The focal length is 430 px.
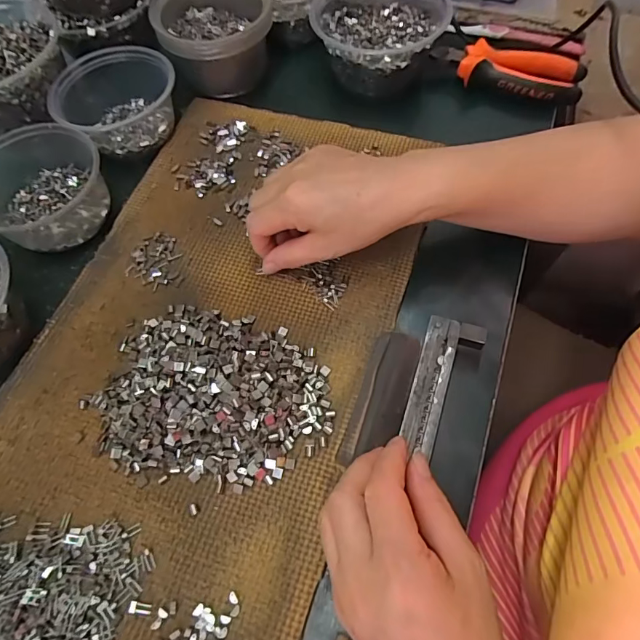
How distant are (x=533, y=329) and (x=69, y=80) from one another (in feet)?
1.752

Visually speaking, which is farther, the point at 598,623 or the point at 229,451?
the point at 229,451

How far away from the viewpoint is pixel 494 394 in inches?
12.31

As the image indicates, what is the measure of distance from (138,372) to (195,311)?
0.065 m

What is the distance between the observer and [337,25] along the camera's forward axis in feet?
1.503

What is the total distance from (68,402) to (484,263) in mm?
346

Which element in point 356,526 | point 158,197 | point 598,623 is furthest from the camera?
point 158,197

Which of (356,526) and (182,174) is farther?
(182,174)

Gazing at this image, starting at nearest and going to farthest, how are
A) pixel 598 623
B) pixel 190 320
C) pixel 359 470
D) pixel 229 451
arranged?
1. pixel 598 623
2. pixel 359 470
3. pixel 229 451
4. pixel 190 320

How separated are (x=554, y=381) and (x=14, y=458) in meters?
0.461

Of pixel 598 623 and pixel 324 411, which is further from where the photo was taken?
pixel 324 411

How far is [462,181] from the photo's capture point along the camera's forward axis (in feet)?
0.959

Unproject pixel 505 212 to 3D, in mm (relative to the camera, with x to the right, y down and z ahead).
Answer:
(133, -77, 311)

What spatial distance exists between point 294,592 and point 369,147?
0.366m

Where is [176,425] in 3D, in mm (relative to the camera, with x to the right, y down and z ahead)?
(-95, 70, 287)

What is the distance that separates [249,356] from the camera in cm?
31.0

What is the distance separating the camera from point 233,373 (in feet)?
0.977

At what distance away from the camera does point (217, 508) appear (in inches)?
10.97

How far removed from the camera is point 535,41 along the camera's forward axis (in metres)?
0.475

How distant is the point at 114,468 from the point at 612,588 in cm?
28.2

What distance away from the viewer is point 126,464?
0.959 ft

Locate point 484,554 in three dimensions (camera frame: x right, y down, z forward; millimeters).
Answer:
(130, 186, 345)

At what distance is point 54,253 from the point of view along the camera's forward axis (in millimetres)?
381
